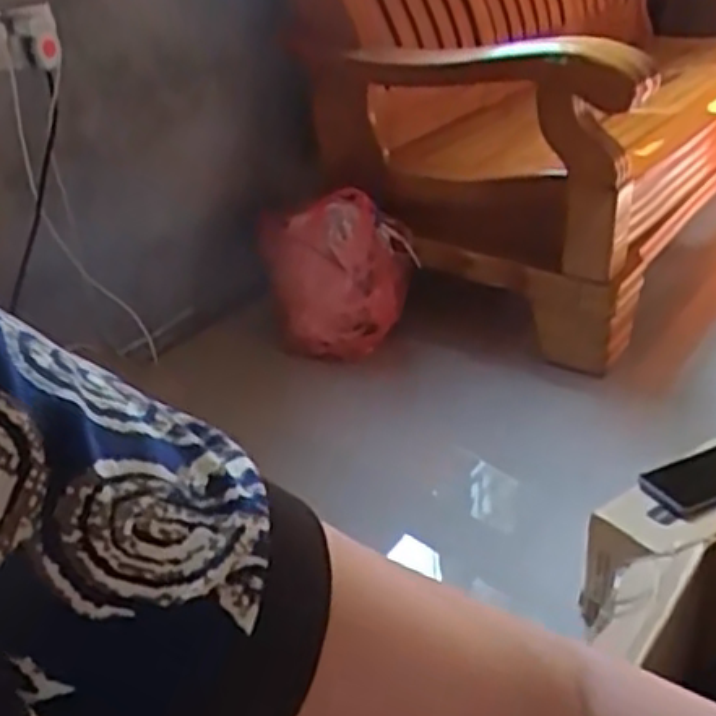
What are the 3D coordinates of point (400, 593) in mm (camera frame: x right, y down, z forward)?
(11, 64, 253)

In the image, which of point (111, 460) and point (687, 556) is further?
point (687, 556)

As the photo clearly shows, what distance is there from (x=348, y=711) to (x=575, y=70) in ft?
4.439

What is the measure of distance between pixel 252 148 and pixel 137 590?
1.550 metres

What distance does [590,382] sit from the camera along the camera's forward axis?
1.671m

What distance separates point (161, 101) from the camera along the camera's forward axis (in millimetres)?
1475

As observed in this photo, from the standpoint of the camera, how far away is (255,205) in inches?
67.89

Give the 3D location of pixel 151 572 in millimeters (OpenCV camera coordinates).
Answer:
(-45, 46, 200)

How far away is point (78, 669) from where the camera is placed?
0.638 feet

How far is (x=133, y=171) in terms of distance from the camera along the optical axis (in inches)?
55.63

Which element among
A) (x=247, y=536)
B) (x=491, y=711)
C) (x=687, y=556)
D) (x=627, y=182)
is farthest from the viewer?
(x=627, y=182)

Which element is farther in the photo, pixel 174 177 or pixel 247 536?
pixel 174 177

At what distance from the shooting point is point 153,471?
21.0cm

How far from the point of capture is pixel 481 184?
1.772 meters

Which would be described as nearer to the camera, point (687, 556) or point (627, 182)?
point (687, 556)

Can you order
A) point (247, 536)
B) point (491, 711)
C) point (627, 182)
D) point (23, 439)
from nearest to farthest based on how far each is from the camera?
point (23, 439)
point (247, 536)
point (491, 711)
point (627, 182)

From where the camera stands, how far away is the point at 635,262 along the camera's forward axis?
1.737 meters

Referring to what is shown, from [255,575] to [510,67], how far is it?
1.492m

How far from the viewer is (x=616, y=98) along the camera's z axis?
1426mm

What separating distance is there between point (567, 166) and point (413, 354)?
0.459 m

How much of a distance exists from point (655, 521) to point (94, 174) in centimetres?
93.5

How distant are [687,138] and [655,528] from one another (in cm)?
138.6

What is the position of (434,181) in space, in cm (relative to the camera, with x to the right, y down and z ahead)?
(15.5, -36.1, 184.9)
